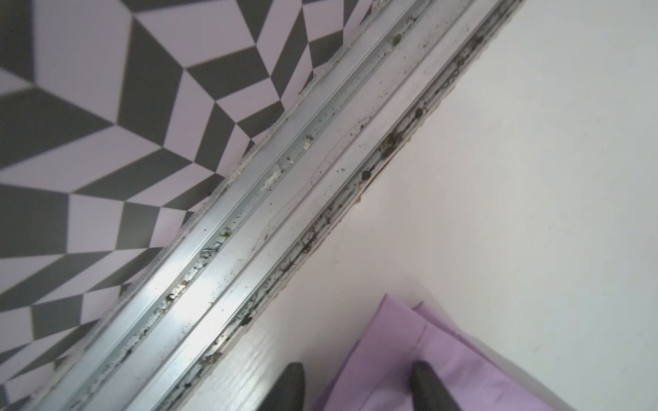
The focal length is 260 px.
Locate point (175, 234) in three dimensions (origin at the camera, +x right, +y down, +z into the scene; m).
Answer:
(-0.084, 0.015, 0.143)

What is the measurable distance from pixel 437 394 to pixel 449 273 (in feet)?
0.145

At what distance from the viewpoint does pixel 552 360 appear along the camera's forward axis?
9.7cm

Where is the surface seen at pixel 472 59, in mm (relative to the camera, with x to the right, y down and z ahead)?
(62, -59, 112)

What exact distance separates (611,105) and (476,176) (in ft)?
0.206

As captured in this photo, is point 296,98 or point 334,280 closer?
point 334,280

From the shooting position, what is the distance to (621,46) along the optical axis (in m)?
0.105

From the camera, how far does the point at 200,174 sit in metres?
0.129

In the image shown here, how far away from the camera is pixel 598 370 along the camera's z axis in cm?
9.6

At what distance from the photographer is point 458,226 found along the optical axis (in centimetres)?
10.2

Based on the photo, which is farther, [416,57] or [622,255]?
[416,57]

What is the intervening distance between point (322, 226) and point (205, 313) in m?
0.066

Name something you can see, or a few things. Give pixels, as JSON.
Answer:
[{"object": "layered leg hem", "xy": [413, 335]}, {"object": "grey aluminium side rail", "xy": [235, 236]}]

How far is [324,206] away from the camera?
0.116 m

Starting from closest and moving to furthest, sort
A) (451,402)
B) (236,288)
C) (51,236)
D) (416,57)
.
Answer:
(451,402)
(51,236)
(236,288)
(416,57)

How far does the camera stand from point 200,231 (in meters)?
0.142

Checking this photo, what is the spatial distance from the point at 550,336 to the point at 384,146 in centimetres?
10.0

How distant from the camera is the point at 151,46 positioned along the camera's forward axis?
0.072 meters
